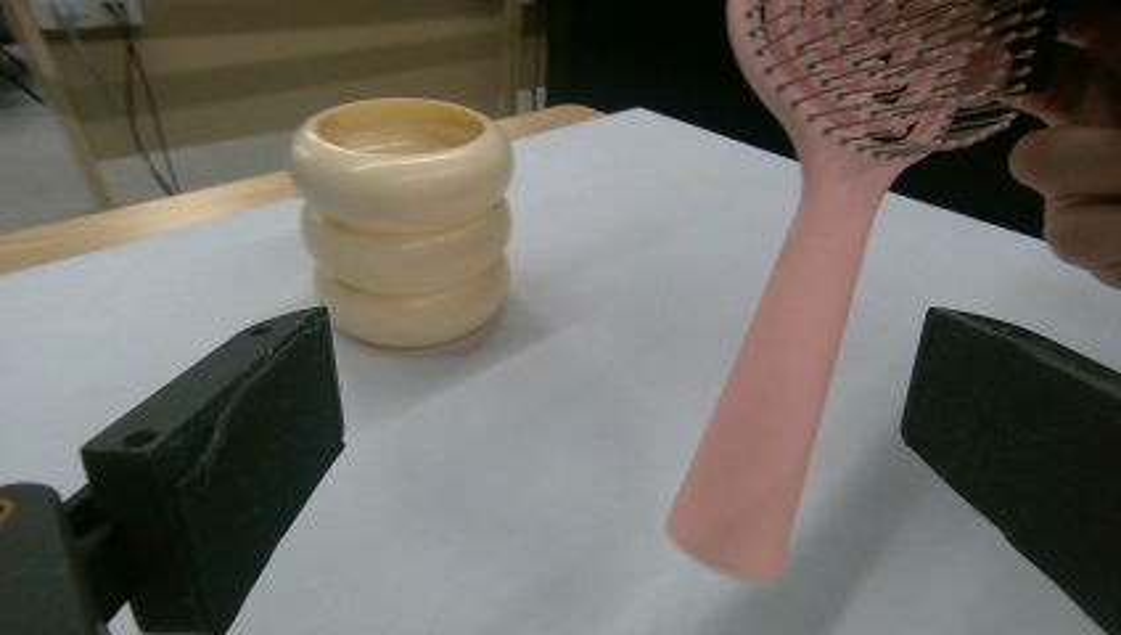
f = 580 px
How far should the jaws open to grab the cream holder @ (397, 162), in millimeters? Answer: It's about 96 mm across.
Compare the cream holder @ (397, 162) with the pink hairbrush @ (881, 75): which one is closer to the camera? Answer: The pink hairbrush, I think.
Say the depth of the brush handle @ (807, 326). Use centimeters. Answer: I'd estimate 14.1 cm.
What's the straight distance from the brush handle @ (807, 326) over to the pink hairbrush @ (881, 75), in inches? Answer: About 2.5 in apart.
